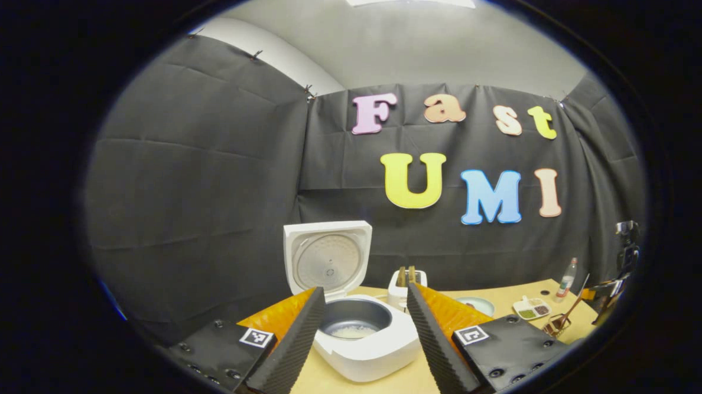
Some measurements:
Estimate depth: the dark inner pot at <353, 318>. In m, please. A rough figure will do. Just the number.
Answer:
0.54
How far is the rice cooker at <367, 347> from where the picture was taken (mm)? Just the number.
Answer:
278
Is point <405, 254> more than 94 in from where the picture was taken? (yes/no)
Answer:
no
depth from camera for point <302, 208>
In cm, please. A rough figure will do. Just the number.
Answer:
122
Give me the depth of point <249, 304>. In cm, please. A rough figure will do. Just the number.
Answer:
74
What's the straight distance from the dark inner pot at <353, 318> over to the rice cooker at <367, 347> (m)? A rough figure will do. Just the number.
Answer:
0.29
